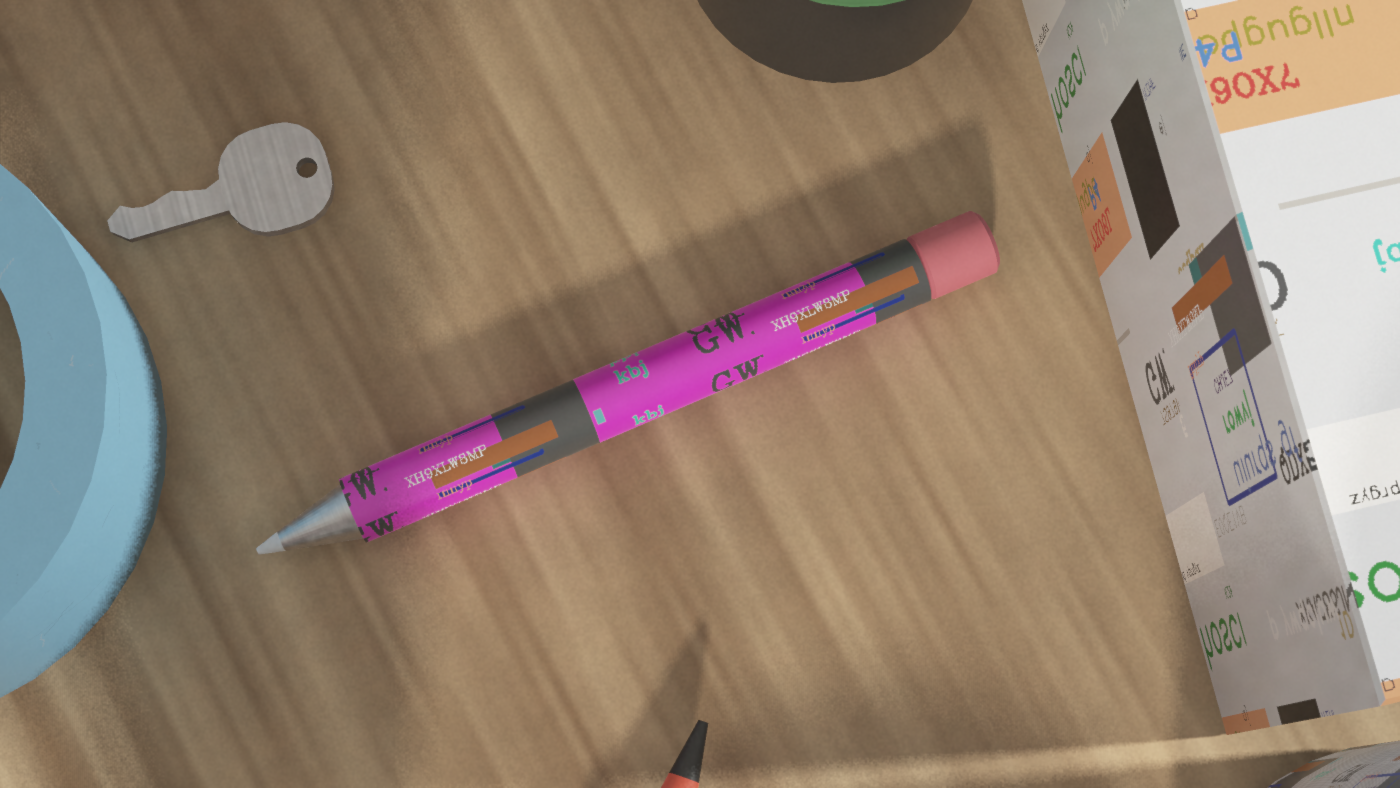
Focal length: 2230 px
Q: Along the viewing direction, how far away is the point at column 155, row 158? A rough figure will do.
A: around 0.42 meters
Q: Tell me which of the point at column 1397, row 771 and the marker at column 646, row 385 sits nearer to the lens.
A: the point at column 1397, row 771
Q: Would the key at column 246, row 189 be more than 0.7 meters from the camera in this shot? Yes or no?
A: no
